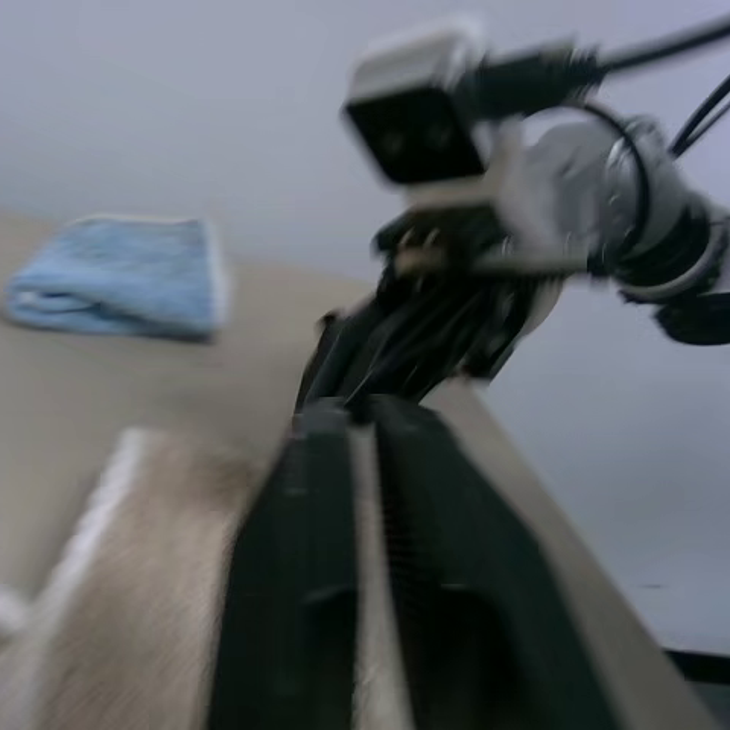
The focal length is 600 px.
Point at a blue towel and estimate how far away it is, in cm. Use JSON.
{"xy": [110, 274], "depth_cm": 41.6}
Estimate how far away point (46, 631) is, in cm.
18.8
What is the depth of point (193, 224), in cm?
47.6
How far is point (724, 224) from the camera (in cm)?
29.9
